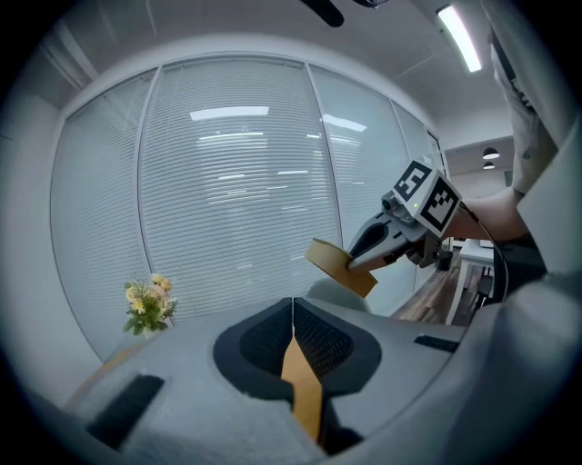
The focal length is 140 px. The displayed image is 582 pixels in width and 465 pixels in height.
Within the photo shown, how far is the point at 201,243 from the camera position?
1.908 ft

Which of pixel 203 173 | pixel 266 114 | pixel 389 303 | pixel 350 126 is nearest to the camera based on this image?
pixel 203 173

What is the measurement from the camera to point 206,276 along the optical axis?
1.954ft

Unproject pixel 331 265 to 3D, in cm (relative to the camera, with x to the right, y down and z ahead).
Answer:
(6.5, 5.8, 21.9)

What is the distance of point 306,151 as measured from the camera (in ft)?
2.400

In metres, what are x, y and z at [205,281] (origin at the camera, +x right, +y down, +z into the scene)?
(-0.430, 0.256, 0.595)

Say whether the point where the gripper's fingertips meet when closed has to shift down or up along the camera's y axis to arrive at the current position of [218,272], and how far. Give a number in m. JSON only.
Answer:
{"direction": "down", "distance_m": 0.156}

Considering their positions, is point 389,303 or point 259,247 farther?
point 389,303

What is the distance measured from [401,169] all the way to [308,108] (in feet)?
3.427

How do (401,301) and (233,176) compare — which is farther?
(401,301)

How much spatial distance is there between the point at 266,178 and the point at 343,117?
77.9 centimetres

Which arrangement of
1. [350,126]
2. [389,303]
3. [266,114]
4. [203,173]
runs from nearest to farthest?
1. [203,173]
2. [266,114]
3. [350,126]
4. [389,303]

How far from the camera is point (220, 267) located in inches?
24.29

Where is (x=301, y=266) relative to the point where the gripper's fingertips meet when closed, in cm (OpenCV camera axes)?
(4.3, 15.0, 65.0)

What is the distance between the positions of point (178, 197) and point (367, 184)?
1.162 meters

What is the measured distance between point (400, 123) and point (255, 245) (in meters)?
1.988

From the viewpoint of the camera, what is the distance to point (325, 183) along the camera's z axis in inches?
30.75

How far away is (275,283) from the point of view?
0.716m

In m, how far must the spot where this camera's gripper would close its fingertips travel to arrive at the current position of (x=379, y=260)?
0.138

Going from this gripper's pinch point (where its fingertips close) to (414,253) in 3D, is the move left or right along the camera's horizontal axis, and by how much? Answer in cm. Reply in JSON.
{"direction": "right", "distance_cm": 18.9}

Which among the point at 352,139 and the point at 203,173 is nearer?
the point at 203,173

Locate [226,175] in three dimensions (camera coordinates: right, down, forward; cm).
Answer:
(-31.7, -26.8, 60.2)

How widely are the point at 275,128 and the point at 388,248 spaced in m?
0.810

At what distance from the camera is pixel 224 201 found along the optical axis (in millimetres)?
607

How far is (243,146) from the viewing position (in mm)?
616

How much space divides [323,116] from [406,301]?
200.6 cm

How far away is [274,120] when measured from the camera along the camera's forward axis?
655 mm
